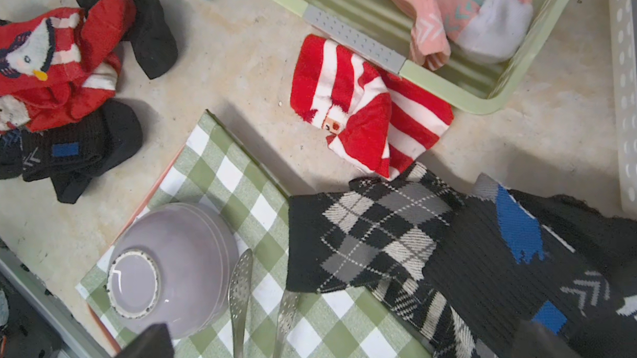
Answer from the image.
Question: Which way to the black argyle socks at (372, 231) from the tool tip, left or right?
Answer: Right

Question: What's the along-axis gap between the gripper tips and the black argyle socks at (372, 231) in metres? Round it.
Answer: 0.14 m

